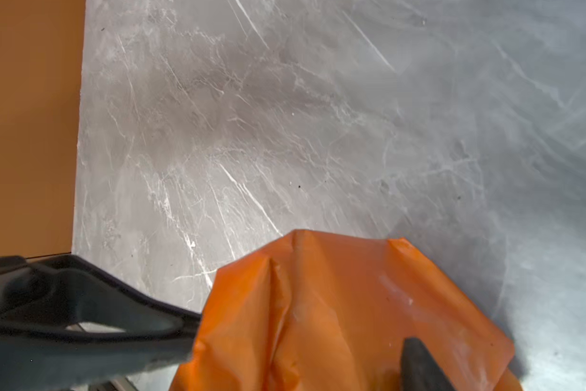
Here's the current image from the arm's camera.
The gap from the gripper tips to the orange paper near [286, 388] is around 2.5 centimetres.
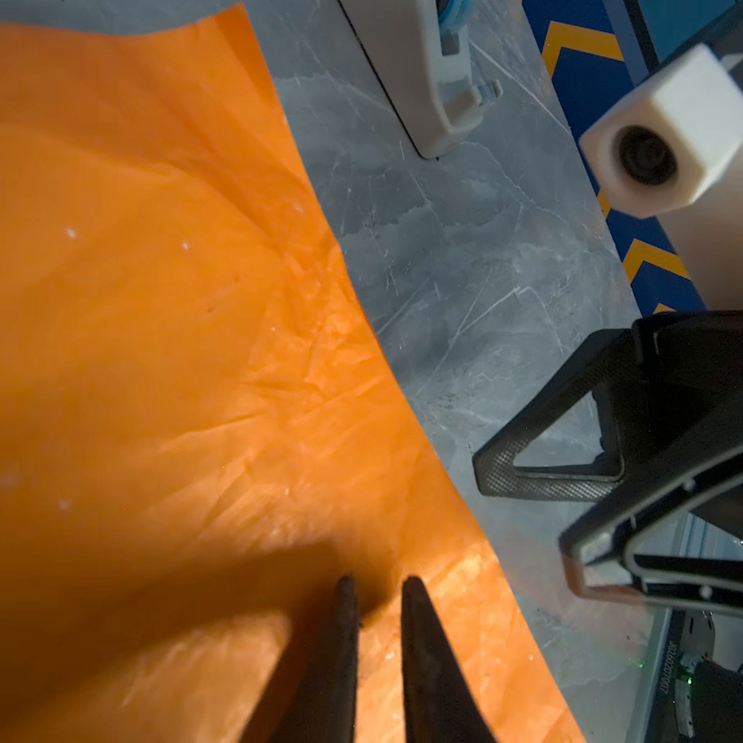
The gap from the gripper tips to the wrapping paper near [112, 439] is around 6.5 centimetres.
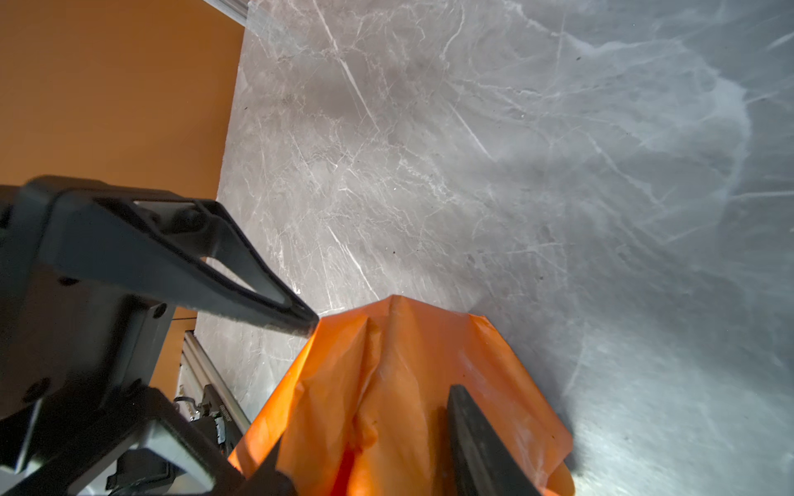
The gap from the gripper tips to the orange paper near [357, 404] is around 2.0 centimetres.
